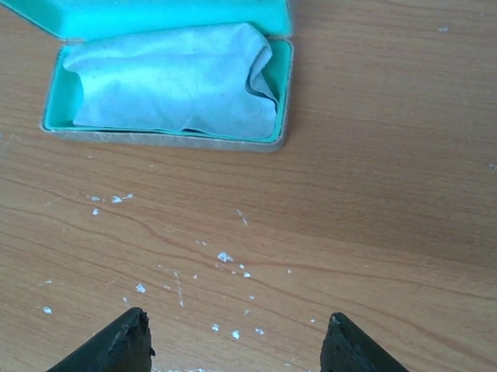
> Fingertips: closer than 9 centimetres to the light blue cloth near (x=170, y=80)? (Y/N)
N
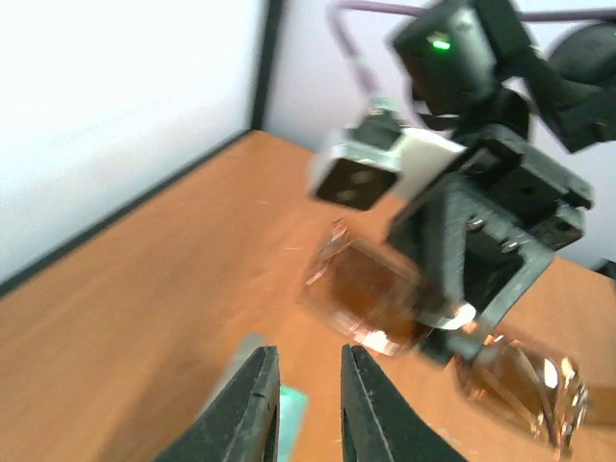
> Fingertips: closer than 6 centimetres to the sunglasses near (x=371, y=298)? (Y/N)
N
